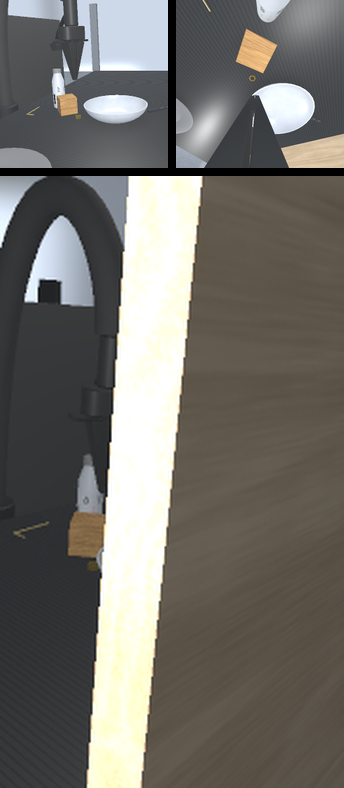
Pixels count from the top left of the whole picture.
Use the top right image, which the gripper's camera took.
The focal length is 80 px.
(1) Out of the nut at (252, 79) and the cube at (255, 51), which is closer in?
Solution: cube
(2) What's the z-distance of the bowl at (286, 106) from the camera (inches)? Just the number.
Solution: 10.9
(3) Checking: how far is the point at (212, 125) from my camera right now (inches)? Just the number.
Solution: 13.0
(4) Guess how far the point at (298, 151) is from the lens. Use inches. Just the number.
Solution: 18.3
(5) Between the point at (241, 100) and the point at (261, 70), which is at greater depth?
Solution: point at (241, 100)
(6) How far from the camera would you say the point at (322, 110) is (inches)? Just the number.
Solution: 11.5
